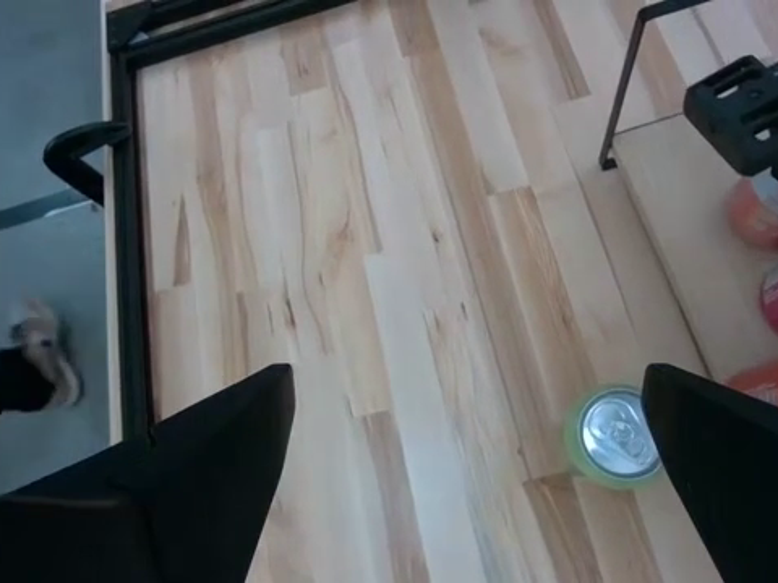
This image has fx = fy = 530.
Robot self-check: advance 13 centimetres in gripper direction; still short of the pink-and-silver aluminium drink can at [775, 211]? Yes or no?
Yes.
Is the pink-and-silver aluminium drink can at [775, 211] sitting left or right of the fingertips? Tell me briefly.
The pink-and-silver aluminium drink can at [775, 211] is positioned to the gripper's right.
